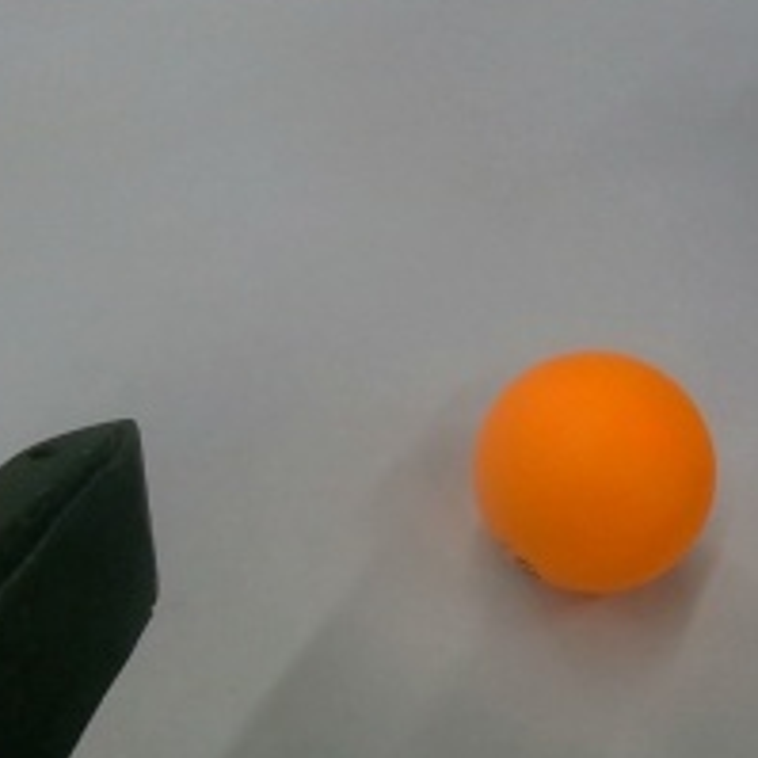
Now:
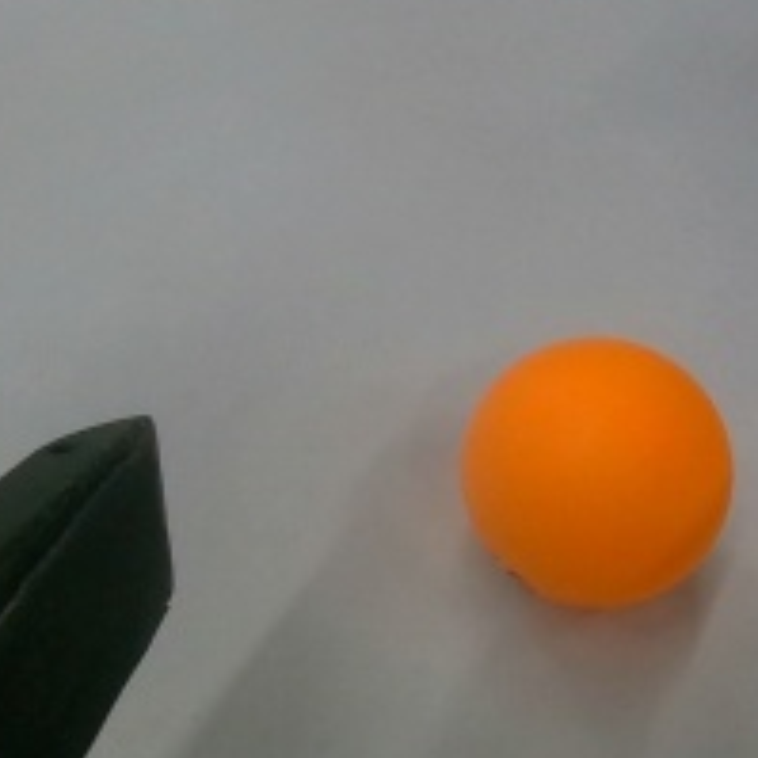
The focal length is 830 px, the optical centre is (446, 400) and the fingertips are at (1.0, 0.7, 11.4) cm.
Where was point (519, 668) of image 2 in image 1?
[524, 648]
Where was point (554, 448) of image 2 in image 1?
[558, 446]
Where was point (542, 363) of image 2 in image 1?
[547, 373]
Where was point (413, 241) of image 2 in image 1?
[422, 271]
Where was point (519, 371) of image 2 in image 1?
[526, 380]
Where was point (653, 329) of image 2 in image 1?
[646, 353]
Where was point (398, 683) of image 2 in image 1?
[414, 664]
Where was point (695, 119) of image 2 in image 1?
[684, 164]
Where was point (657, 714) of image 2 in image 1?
[651, 692]
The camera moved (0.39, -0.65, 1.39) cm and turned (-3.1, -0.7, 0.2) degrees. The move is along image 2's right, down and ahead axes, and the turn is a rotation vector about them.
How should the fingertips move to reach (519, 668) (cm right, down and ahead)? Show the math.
In image 1: (524, 648)
Lens distortion: small
Without the rotation = (524, 648) rotated by (3.1, 0.7, -0.2) degrees = (534, 600)
Shift in y = 600 - 668 = -68 px
Pixels from centre = 600 - 400 = 200 px
Depth = (focal length * move down - pixels from centre * move ahead) / shift = (830 * (-0.65) - 200 * 1.39) / (-68) = (-539.5 - 278) / (-68) = -817.5 / (-68) = 12.0 cm
Right of the camera = (x - centre x) * depth / focal length = (519 - 446) * 12.0 / 830 = 1.1 cm
Down from the camera = (y - centre y) * depth / focal length = (668 - 400) * 12.0 / 830 = 3.9 cm
Offset = (right, down, depth) - fingertips = (1.1, 3.9, 12.0) - (1.0, 0.7, 11.4) = (0.1, 3.2, 0.6) cm
If I closed now, would that point be between the fingertips? no
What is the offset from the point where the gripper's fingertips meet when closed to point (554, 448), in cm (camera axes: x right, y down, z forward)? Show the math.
In image 1: (558, 446)
Lens distortion: small
Without the rotation = (558, 446) rotated by (3.1, 0.7, -0.2) degrees = (568, 401)
Shift in y = 401 - 448 = -47 px
Pixels from centre = 401 - 400 = 1 px
Depth = (focal length * move down - pixels from centre * move ahead) / shift = (830 * (-0.65) - 1 * 1.39) / (-47) = (-539.5 - 1.39) / (-47) = -540.89 / (-47) = 11.5 cm
Right of the camera = (x - centre x) * depth / focal length = (554 - 446) * 11.5 / 830 = 1.5 cm
Down from the camera = (y - centre y) * depth / focal length = (448 - 400) * 11.5 / 830 = 0.7 cm
Offset = (right, down, depth) - fingertips = (1.5, 0.7, 11.5) - (1.0, 0.7, 11.4) = (0.5, 0.0, 0.1) cm
If I closed now, would that point be between the fingertips? yes
